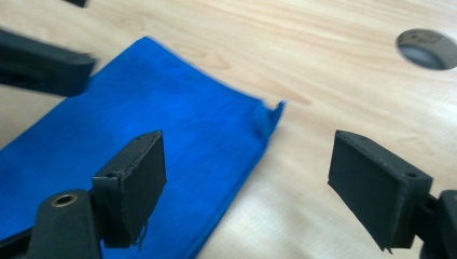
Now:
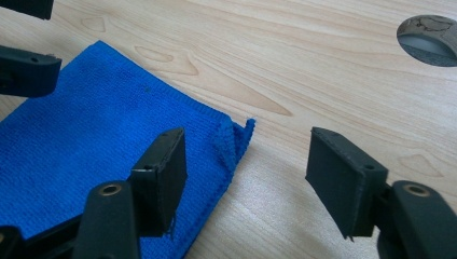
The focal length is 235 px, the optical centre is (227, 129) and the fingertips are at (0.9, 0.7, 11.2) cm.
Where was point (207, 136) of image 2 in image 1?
[243, 115]
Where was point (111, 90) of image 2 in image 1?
[154, 79]
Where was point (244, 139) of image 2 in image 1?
[275, 118]
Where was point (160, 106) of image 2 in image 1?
[198, 92]
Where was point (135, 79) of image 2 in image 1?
[177, 69]
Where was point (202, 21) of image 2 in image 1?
[230, 25]
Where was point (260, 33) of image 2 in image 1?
[281, 38]
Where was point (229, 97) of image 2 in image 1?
[257, 88]
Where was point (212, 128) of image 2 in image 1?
[247, 110]
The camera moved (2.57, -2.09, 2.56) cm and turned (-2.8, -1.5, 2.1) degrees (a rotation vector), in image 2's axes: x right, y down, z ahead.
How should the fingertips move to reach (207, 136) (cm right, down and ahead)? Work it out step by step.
Match in image 1: (243, 115)
Lens distortion: small
With the camera's turn undone = (243, 115) rotated by (2.8, 1.5, -2.1) degrees = (249, 103)
Disparity in x = 249 - 207 = 42 px
Pixels from centre = 249 - 227 = 22 px
Depth = (focal length · move right - pixels from centre · move ahead) / disparity = (235 · 2.57 - 22 · 2.56) / 42 = (603.95 - 56.32) / 42 = 547.63 / 42 = 13.0 cm
Right of the camera = (x - centre x) · depth / focal length = (207 - 227) · 13.0 / 235 = -1.1 cm
Down from the camera = (y - centre y) · depth / focal length = (136 - 129) · 13.0 / 235 = 0.4 cm
From the fingertips = (right, down, depth) - fingertips = (-1.1, 0.4, 13.0) - (0.9, 0.7, 11.2) = (-2.0, -0.3, 1.8) cm
Between the fingers? no
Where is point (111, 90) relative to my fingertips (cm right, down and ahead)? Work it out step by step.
Match in image 1: (154, 79)
Lens distortion: small
With the camera's turn undone = (154, 79) rotated by (2.8, 1.5, -2.1) degrees = (158, 70)
Disparity in x = 158 - 111 = 47 px
Pixels from centre = 158 - 227 = -69 px
Depth = (focal length · move right - pixels from centre · move ahead) / disparity = (235 · 2.57 - (-69) · 2.56) / 47 = (603.95 - (-176.64)) / 47 = 780.59 / 47 = 16.6 cm
Right of the camera = (x - centre x) · depth / focal length = (111 - 227) · 16.6 / 235 = -8.2 cm
Down from the camera = (y - centre y) · depth / focal length = (90 - 129) · 16.6 / 235 = -2.8 cm
From the fingertips = (right, down, depth) - fingertips = (-8.2, -2.8, 16.6) - (0.9, 0.7, 11.2) = (-9.1, -3.5, 5.4) cm
Between the fingers? no
